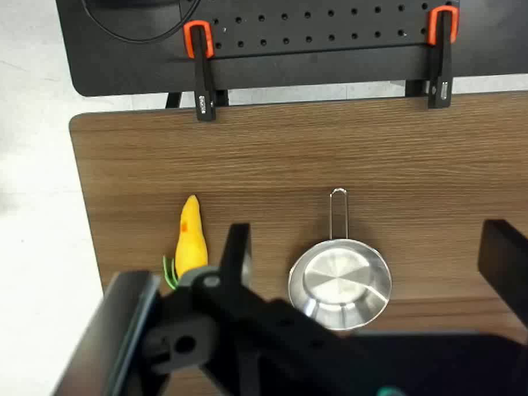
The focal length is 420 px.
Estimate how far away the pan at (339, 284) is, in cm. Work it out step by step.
Actual size: about 12.0 cm
Opposite edges: (312, 246), (392, 287)
Apparent size = sqrt((392 - 312)^2 + (287 - 246)^2) = 90 px
Depth = focal length * actual size / apparent size = 420 * 12.0 / 90 = 56.0 cm
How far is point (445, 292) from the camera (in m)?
0.598
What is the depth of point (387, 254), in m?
0.579
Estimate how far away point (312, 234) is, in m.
0.568
